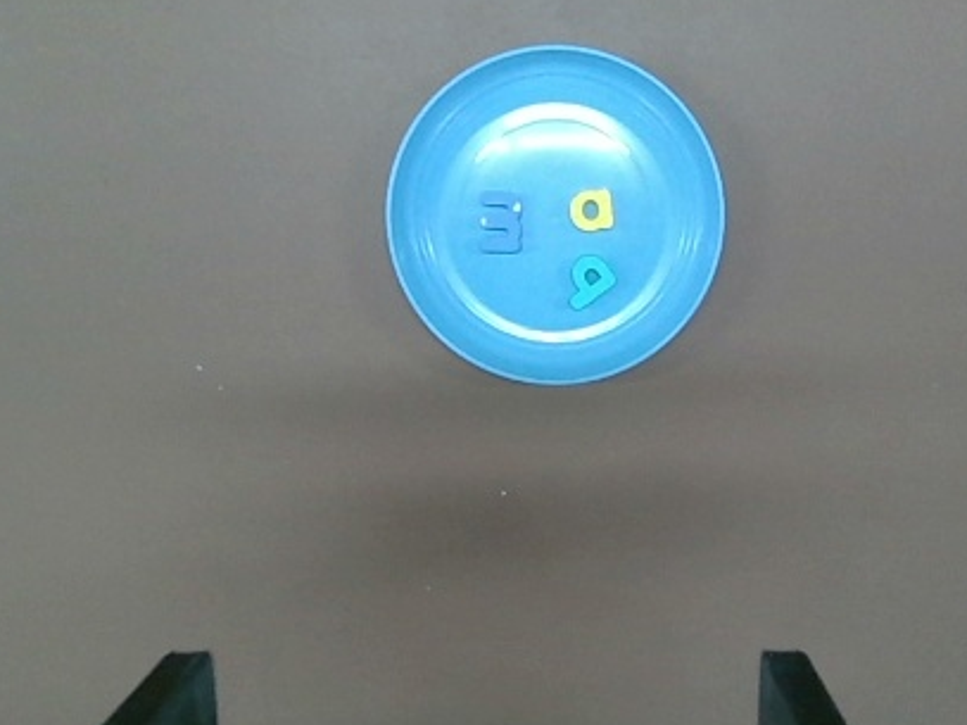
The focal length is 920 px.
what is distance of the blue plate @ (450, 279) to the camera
Roughly 55.9 cm.
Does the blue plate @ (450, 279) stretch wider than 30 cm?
No.
